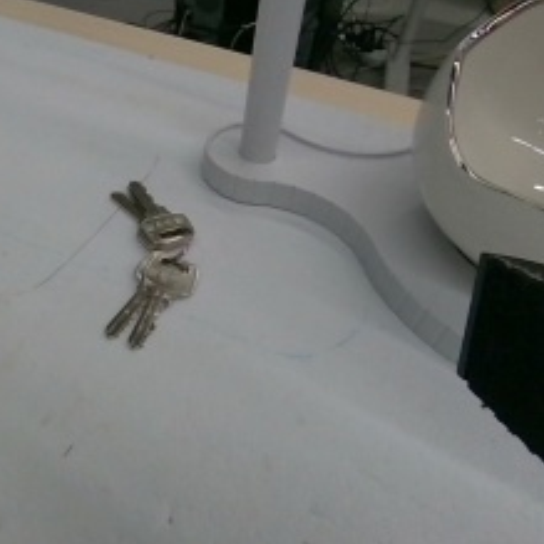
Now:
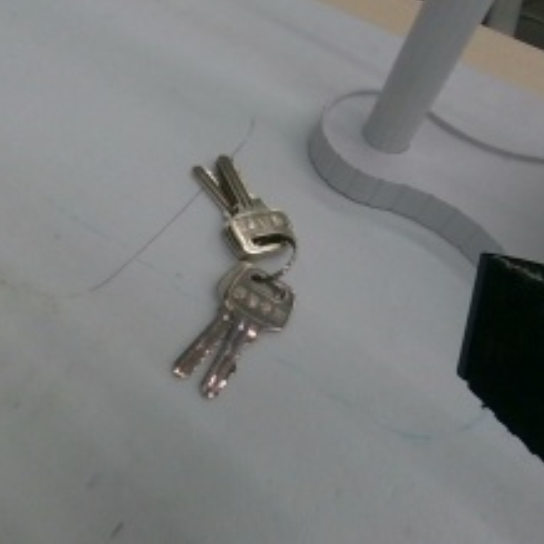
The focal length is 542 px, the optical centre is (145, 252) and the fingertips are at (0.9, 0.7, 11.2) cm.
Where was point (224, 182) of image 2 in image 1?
[136, 199]
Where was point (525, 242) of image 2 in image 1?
[369, 211]
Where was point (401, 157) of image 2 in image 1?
[271, 165]
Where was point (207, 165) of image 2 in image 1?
[123, 190]
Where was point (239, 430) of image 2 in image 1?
[161, 369]
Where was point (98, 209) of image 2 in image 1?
[36, 231]
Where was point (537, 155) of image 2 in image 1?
[373, 152]
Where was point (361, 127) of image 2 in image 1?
[237, 148]
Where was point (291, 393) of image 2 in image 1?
[201, 338]
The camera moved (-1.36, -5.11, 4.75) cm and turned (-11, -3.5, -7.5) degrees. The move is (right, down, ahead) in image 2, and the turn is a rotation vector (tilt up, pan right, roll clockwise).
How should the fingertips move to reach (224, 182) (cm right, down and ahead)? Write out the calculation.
Match in image 1: (136, 199)
Lens distortion: small
With the camera's turn undone = (136, 199) rotated by (11, 3.5, 7.5) degrees = (184, 92)
Disparity in y = 92 - 182 = -90 px
Pixels from centre = 92 - 252 = -160 px
Depth = (focal length * move down - pixels from centre * move ahead) / disparity = (542 * (-5.11) - (-160) * 4.75) / (-90) = (-2769.62 - (-760)) / (-90) = -2009.62 / (-90) = 22.3 cm
Right of the camera = (x - centre x) * depth / focal length = (224 - 145) * 22.3 / 542 = 3.3 cm
Down from the camera = (y - centre y) * depth / focal length = (182 - 252) * 22.3 / 542 = -2.9 cm
Offset = (right, down, depth) - fingertips = (3.3, -2.9, 22.3) - (0.9, 0.7, 11.2) = (2.4, -3.6, 11.1) cm
If I closed now, would that point be between the fingertips? no
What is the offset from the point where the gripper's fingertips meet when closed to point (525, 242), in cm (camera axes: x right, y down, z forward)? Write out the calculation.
Match in image 1: (369, 211)
Lens distortion: small
With the camera's turn undone = (369, 211) rotated by (11, 3.5, 7.5) degrees = (427, 135)
Disparity in y = 135 - 242 = -107 px
Pixels from centre = 135 - 252 = -117 px
Depth = (focal length * move down - pixels from centre * move ahead) / disparity = (542 * (-5.11) - (-117) * 4.75) / (-107) = (-2769.62 - (-555.75)) / (-107) = -2213.87 / (-107) = 20.7 cm
Right of the camera ≈ 14.7 cm
Down from the camera ≈ -0.4 cm
Offset = (right, down, depth) - fingertips = (14.7, -0.4, 20.7) - (0.9, 0.7, 11.2) = (13.8, -1.1, 9.5) cm
If I closed now, would that point be between the fingertips? no
